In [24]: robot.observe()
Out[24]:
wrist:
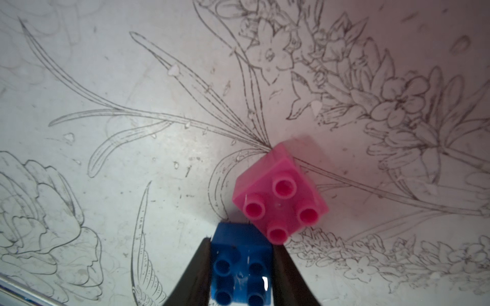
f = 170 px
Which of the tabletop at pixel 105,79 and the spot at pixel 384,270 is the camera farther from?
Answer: The spot at pixel 384,270.
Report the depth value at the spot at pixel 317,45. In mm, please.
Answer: 74 millimetres.
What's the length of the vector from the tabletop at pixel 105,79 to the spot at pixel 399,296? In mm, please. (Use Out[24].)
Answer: 213 millimetres.
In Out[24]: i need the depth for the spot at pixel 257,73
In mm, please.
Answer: 80 millimetres.
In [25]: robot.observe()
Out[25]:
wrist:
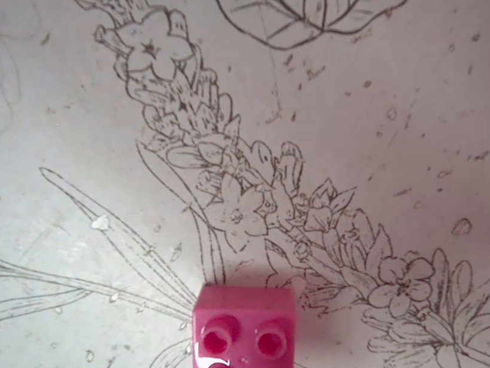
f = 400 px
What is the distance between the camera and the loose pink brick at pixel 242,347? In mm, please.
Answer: 118 millimetres.
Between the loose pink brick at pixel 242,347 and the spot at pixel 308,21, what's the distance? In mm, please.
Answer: 94 millimetres.
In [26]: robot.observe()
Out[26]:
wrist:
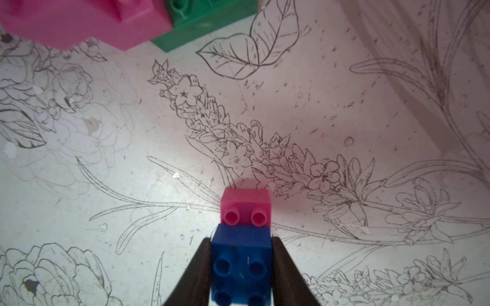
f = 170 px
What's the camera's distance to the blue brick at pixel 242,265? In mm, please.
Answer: 85 millimetres.
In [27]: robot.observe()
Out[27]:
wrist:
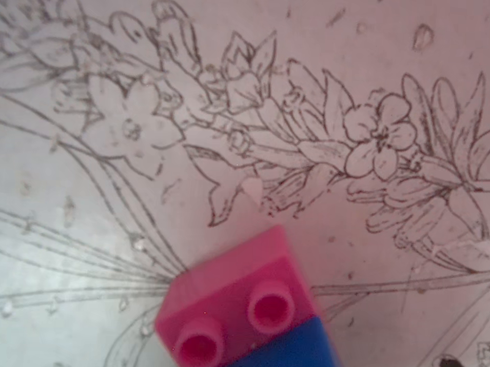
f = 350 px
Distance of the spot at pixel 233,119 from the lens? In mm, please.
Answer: 89 millimetres.
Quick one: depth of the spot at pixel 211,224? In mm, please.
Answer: 94 millimetres.
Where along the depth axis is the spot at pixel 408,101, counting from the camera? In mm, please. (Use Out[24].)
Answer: 77 millimetres.
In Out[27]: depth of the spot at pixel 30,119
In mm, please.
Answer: 91 millimetres.
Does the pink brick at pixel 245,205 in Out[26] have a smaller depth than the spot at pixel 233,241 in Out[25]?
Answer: Yep.
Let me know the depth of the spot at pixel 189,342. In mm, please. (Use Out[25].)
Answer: 141 millimetres.
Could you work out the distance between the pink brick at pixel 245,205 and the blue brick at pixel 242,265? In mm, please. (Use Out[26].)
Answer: 29 millimetres.
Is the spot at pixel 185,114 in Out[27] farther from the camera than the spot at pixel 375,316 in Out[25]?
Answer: Nope.
